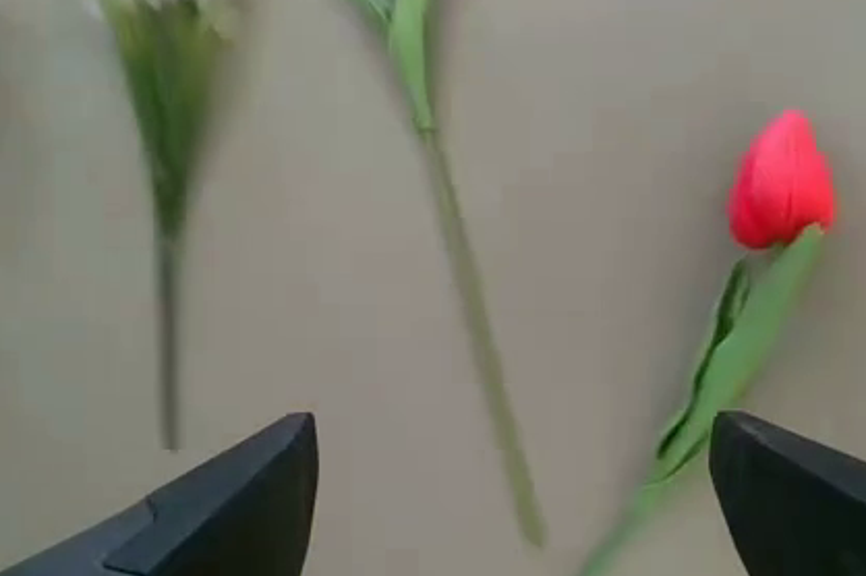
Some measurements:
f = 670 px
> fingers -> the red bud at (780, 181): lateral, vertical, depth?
9.1 cm right; 2.3 cm up; 12.3 cm forward
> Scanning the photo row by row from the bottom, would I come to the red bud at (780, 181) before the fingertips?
no
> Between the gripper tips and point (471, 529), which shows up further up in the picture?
the gripper tips
